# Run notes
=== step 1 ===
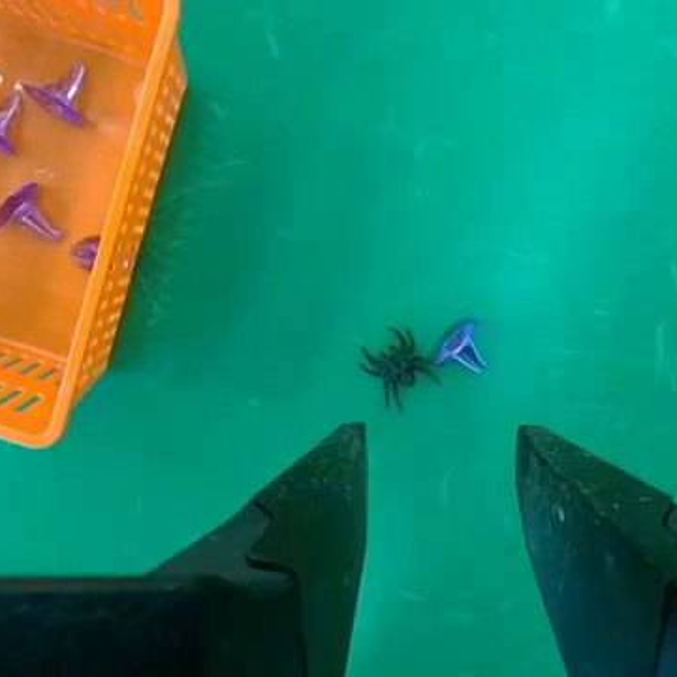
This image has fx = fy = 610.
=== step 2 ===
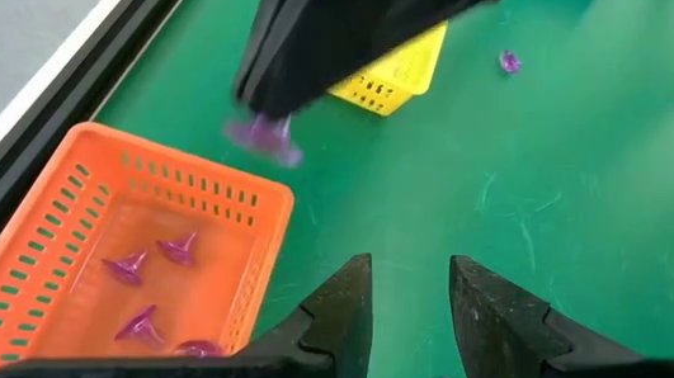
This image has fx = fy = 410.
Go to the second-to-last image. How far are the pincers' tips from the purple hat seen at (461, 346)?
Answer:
14.1 cm.
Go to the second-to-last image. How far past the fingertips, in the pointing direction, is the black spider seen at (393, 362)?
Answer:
13.7 cm.
